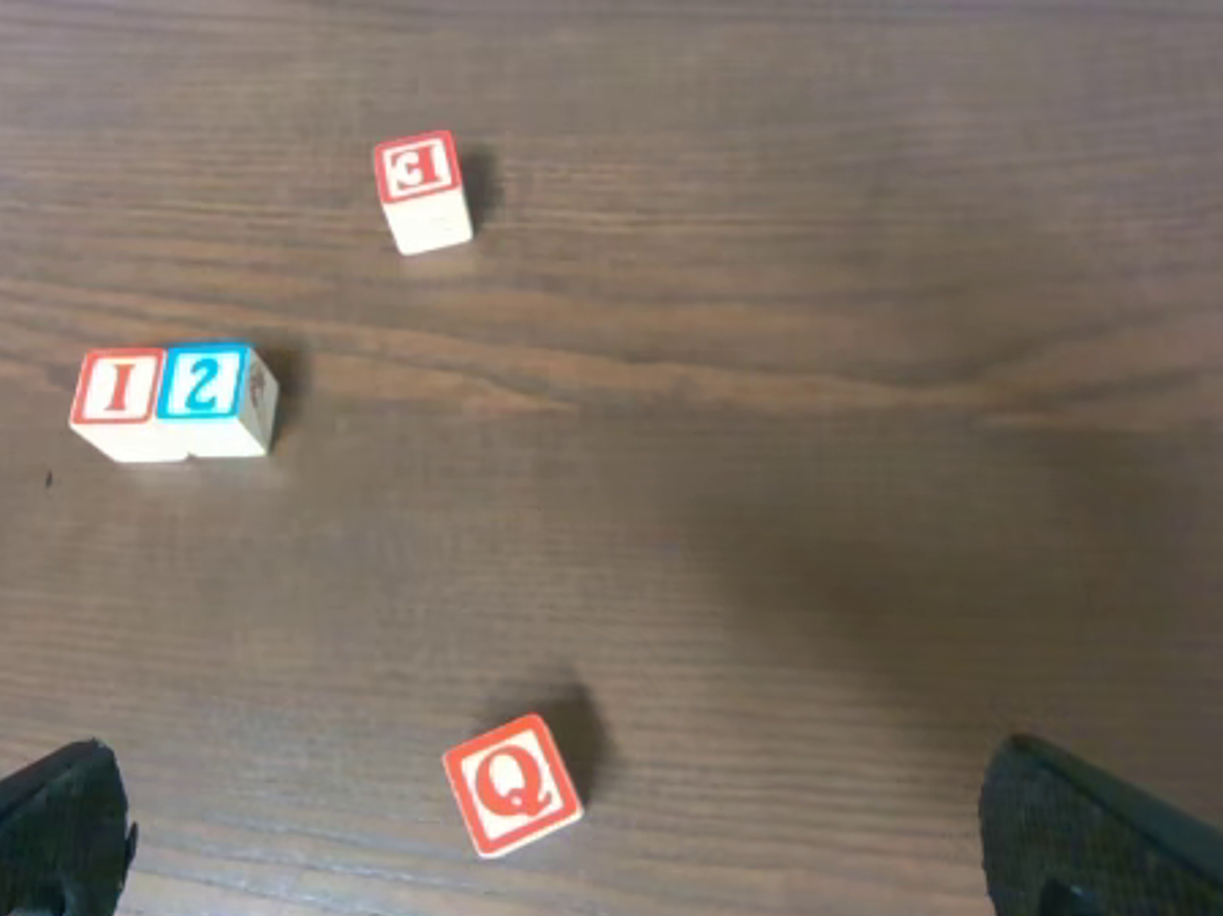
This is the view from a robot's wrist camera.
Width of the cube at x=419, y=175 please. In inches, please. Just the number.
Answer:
1.2
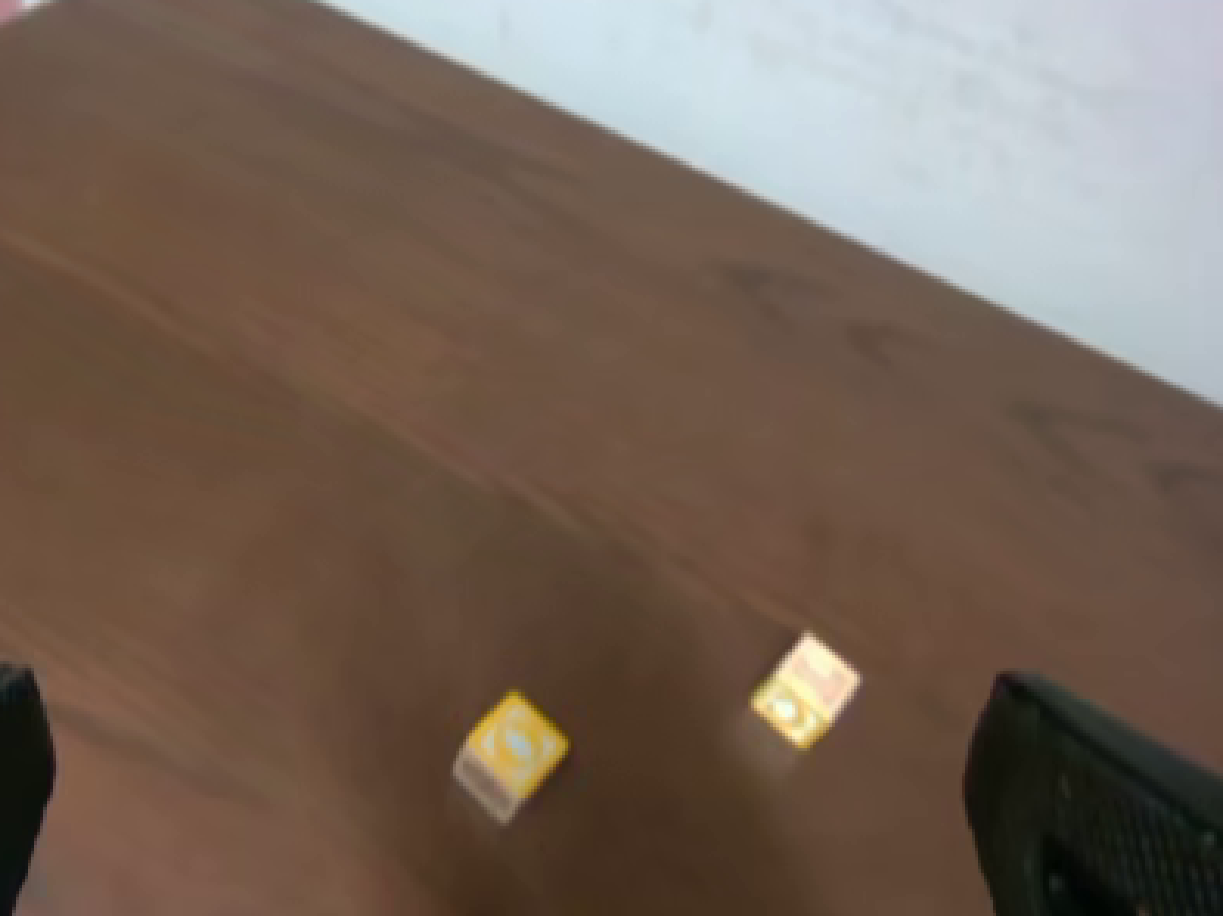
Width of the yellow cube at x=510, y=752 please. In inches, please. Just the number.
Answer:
1.5
